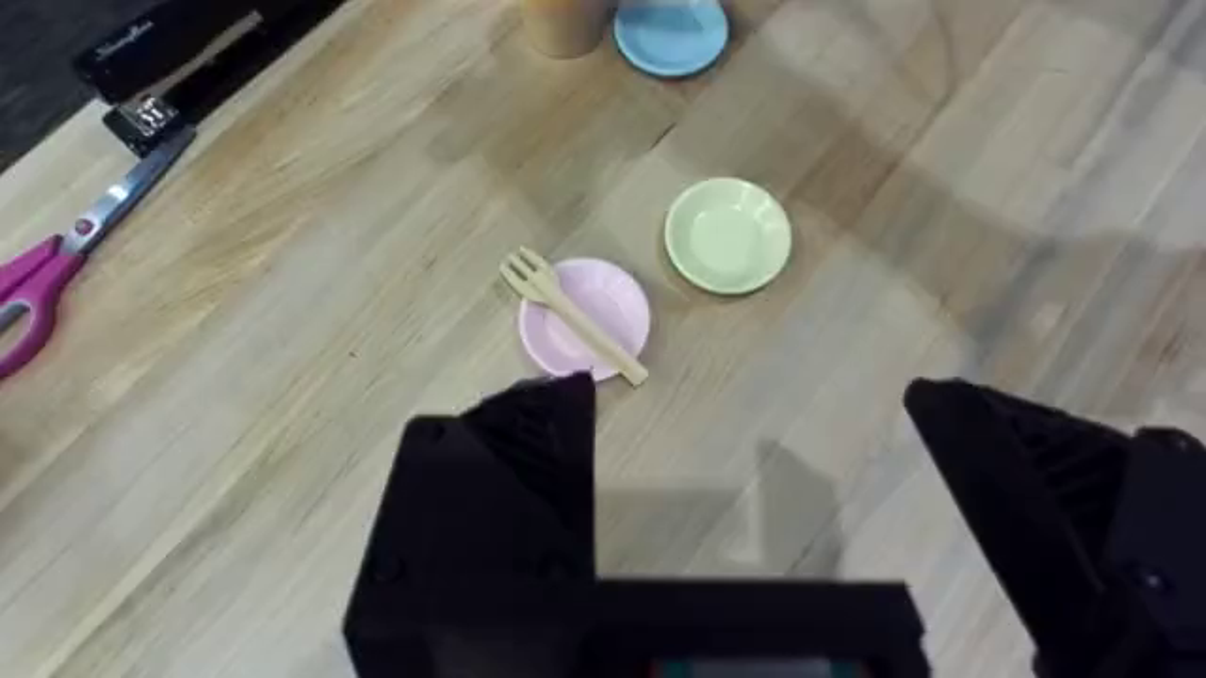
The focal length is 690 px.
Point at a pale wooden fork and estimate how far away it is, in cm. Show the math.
Location: (524, 270)
Endpoints: (509, 255), (640, 385)
Apparent size = √((640 − 509)² + (385 − 255)²) = 185 px
Actual size ≈ 11.4 cm
Depth = focal length × actual size / apparent size = 690 × 11.4 / 185 = 42.5 cm
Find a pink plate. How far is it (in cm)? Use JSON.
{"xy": [600, 285], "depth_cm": 42.5}
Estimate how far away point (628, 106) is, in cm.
47.0
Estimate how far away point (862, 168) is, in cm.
45.9
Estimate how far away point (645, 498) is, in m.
0.394
